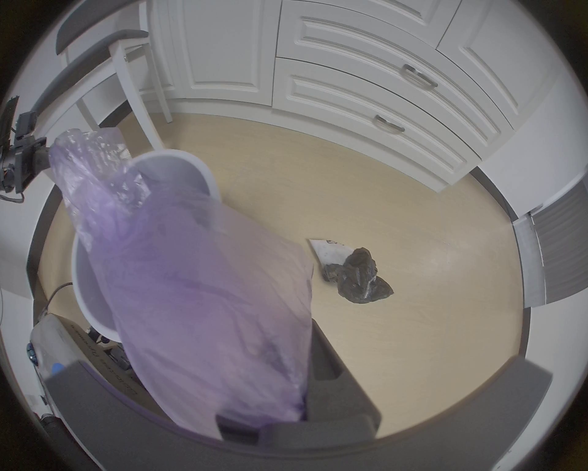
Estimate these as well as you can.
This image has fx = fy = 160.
Operator: Distance from camera: which is greater, pixel (388, 193) or pixel (270, 209)?
a: pixel (388, 193)
b: pixel (270, 209)
Robot: a
Operator: quick q: pixel (261, 200) under 0.6 m from the cam?
a: No
b: Yes
Robot: b
Operator: Find the depth of pixel (423, 163).
a: 0.285 m
b: 0.465 m
Robot: b
Operator: Quick one: depth of pixel (202, 144)?
a: 0.332 m
b: 0.473 m
Robot: b
Operator: Depth to pixel (259, 100), please.
a: 0.268 m
b: 0.448 m
c: 0.160 m
Robot: b
Operator: Tell me if pixel (400, 254) is beyond 0.2 m from the camera.
a: Yes
b: No
Robot: a
